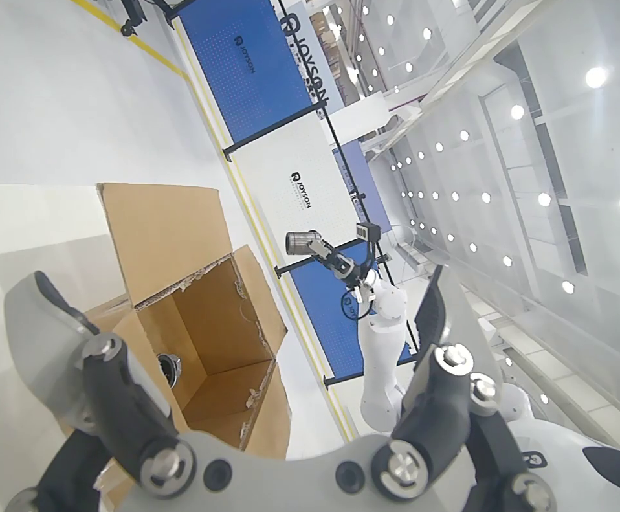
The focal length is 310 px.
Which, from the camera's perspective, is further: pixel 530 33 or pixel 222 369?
pixel 530 33

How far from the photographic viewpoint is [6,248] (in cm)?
32.5

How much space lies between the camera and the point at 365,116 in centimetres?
561.8

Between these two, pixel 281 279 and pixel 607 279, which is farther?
pixel 607 279

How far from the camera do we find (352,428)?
145.66 inches

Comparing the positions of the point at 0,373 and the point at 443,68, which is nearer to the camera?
the point at 0,373

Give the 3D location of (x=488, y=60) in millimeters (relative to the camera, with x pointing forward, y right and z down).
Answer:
(4867, 2797, -3048)

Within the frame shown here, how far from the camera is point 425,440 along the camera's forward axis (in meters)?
0.07

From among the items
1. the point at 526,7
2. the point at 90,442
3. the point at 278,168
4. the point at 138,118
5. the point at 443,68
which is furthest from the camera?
the point at 443,68

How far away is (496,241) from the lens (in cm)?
642.9

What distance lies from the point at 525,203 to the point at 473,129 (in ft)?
5.33

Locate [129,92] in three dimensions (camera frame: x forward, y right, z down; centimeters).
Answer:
(189.3, -116.9, -106.4)

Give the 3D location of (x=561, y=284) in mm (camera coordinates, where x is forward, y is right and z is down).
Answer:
(5377, 4260, 481)

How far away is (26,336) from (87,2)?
266.3cm

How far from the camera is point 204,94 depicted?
3098mm

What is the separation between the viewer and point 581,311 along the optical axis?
513.5 centimetres

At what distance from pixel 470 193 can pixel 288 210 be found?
4.95 metres

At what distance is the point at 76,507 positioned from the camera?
0.07m

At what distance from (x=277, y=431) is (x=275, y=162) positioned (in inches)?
115.51

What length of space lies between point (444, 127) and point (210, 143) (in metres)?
5.35

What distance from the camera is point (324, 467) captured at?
5.8 centimetres

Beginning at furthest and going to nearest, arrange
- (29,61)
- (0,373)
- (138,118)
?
(138,118)
(29,61)
(0,373)

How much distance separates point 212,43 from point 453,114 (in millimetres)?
4935
